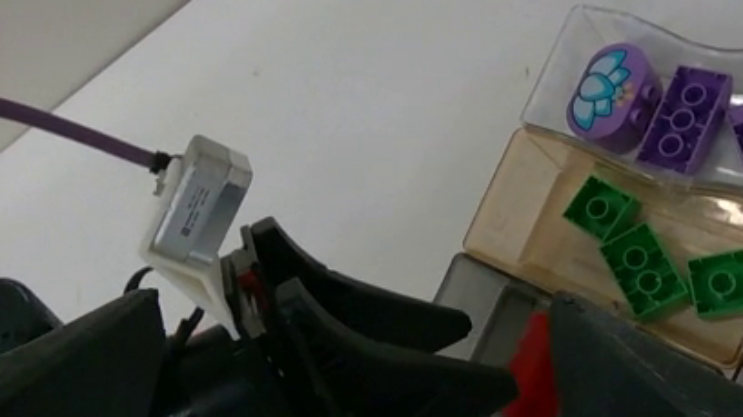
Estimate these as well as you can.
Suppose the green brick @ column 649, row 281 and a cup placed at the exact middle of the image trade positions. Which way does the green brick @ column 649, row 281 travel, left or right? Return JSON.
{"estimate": "left"}
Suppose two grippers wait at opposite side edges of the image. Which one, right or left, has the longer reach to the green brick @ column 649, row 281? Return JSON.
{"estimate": "left"}
